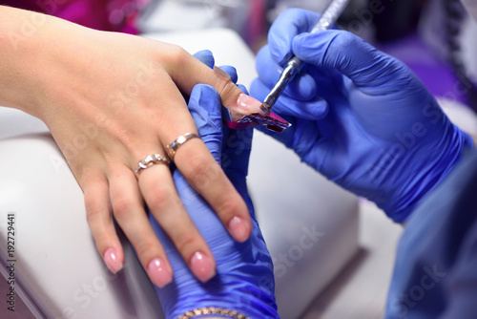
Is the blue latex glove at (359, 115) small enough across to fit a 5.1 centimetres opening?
No
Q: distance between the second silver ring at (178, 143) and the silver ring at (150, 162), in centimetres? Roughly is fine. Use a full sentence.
In the real scene, the second silver ring at (178, 143) and the silver ring at (150, 162) are separated by 2 centimetres, point to point.
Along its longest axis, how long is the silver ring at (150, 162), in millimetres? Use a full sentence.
The longest visible dimension of the silver ring at (150, 162) is 18 millimetres.
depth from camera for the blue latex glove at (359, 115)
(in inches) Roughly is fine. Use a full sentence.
The blue latex glove at (359, 115) appears at a camera distance of 17 inches.
